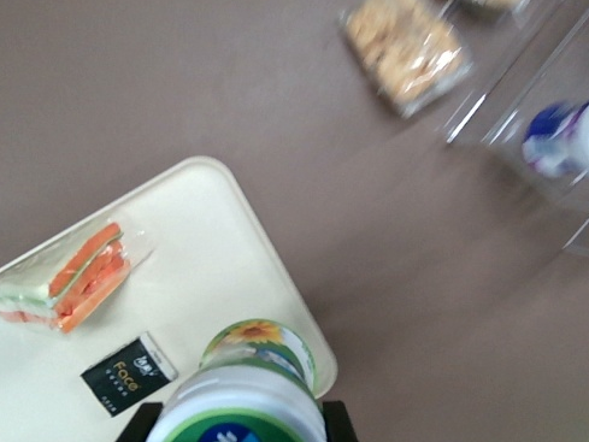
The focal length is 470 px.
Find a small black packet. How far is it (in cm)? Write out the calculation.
Pixel: (137, 370)
Edges: (97, 396), (161, 355)
Span in the image = √((161 − 97)² + (396 − 355)²) = 76 px
Real span ≈ 7.7 cm
Depth = focal length × real span / span in the image = 470 × 7.7 / 76 = 47.6 cm
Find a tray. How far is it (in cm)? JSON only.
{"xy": [6, 379], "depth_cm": 47.5}
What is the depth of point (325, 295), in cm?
45.8
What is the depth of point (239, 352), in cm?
16.0
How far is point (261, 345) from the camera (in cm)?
17.2
